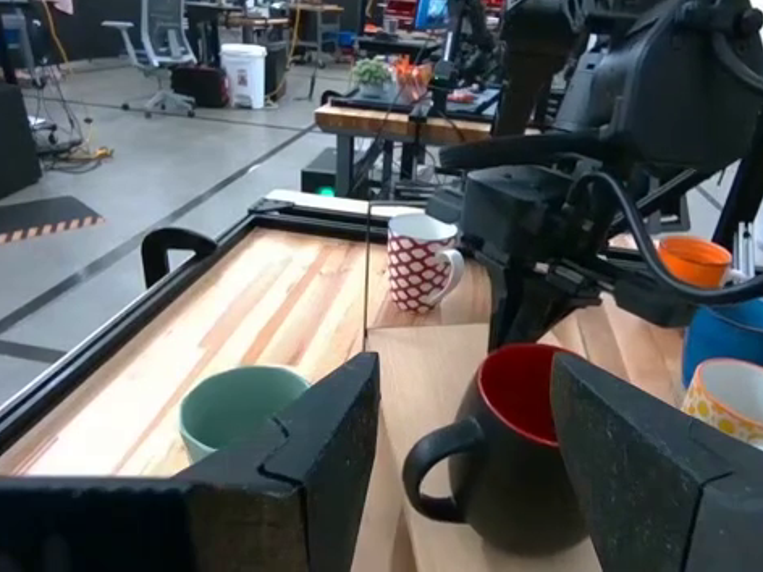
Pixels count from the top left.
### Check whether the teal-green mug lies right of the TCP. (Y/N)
N.

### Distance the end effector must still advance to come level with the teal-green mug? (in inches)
~9.2 in.

